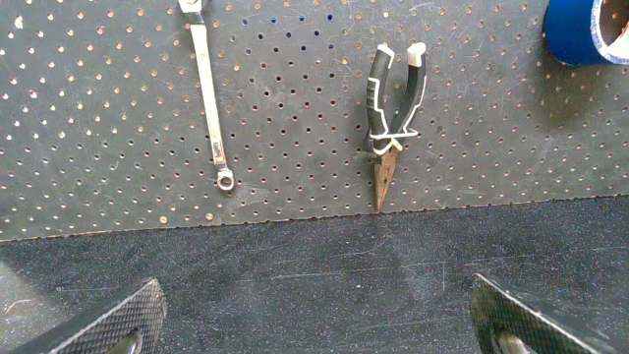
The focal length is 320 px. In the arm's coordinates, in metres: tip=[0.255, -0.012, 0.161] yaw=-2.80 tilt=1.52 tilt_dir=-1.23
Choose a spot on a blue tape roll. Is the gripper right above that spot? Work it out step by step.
Blue tape roll: pixel (575, 21)
Spot straight below the gripper: below the picture
Gap right in the picture ≈ 0.214 m
Gap up in the picture ≈ 0.247 m
Picture right, in the arm's axes = (cos(yaw), sin(yaw)) = (cos(-2.80), sin(-2.80)) = (-0.942, -0.335)
Picture up, in the arm's axes = (-sin(yaw), cos(yaw)) = (0.335, -0.942)
Move = gap right × picture right + gap up × picture up = 0.214 × (-0.942, -0.335) + 0.247 × (0.335, -0.942) = (-0.119, -0.304) m
Target = tip + move = (0.255, -0.012) + (-0.119, -0.304) = (0.136, -0.316) m
Distance to move = √((-0.119)² + (-0.304)²) = 0.326 m
Lined up (within 0.02 m)? 0.326 ≥ 0.02, so no
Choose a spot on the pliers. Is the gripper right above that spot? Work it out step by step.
Pliers: pixel (387, 134)
Spot straight below the gripper: below the picture
Gap right in the picture ≈ 0.062 m
Gap up in the picture ≈ 0.225 m
Picture right, in the arm's axes = (cos(yaw), sin(yaw)) = (cos(-2.80), sin(-2.80)) = (-0.942, -0.335)
Picture up, in the arm's axes = (-sin(yaw), cos(yaw)) = (0.335, -0.942)
Move = gap right × picture right + gap up × picture up = 0.062 × (-0.942, -0.335) + 0.225 × (0.335, -0.942) = (0.017, -0.233) m
Target = tip + move = (0.255, -0.012) + (0.017, -0.233) = (0.272, -0.245) m
Distance to move = √(0.017² + (-0.233)²) = 0.234 m
Lined up (within 0.02 m)? 0.234 ≥ 0.02, so no
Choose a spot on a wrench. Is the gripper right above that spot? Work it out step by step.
Wrench: pixel (195, 23)
Spot straight below the gripper: below the picture
Gap right in the picture ≈ -0.114 m
Gap up in the picture ≈ 0.242 m
Picture right, in the arm's axes = (cos(yaw), sin(yaw)) = (cos(-2.80), sin(-2.80)) = (-0.942, -0.335)
Picture up, in the arm's axes = (-sin(yaw), cos(yaw)) = (0.335, -0.942)
Move = gap right × picture right + gap up × picture up = -0.114 × (-0.942, -0.335) + 0.242 × (0.335, -0.942) = (0.188, -0.190) m
Target = tip + move = (0.255, -0.012) + (0.188, -0.190) = (0.443, -0.202) m
Distance to move = √(0.188² + (-0.190)²) = 0.267 m
Lined up (within 0.02 m)? 0.267 ≥ 0.02, so no
